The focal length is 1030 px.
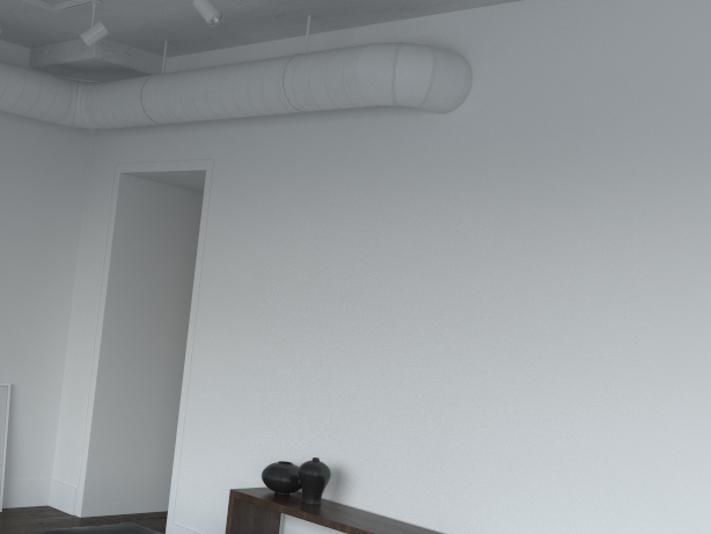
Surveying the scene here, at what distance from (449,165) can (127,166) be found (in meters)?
2.77

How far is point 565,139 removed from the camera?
4.85 m

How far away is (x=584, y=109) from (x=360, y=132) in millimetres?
1343

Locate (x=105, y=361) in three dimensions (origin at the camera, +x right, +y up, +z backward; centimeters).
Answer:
(-177, -67, -715)

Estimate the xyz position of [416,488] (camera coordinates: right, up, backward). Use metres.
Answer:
(0.30, -1.11, -5.18)

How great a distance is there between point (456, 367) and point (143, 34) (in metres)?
2.96

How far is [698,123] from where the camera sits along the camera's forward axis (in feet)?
14.6

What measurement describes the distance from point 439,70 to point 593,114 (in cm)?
79

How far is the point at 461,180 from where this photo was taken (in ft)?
17.1

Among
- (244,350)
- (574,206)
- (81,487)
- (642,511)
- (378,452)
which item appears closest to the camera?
(642,511)

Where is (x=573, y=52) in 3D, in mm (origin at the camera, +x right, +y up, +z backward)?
(1003, 989, -4870)

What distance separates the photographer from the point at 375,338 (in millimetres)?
5459

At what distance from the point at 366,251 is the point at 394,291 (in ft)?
0.97

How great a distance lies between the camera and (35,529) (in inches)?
257

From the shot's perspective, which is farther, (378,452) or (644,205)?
(378,452)

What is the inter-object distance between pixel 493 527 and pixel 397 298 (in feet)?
4.12

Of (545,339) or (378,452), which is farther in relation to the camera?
(378,452)

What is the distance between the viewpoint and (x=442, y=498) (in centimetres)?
507

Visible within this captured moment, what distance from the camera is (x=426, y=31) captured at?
5460 mm

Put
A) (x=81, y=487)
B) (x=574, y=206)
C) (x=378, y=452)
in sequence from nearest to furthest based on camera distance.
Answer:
(x=574, y=206) → (x=378, y=452) → (x=81, y=487)

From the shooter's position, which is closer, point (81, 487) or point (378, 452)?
point (378, 452)

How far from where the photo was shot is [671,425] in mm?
4372

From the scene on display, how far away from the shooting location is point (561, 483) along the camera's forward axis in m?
4.67
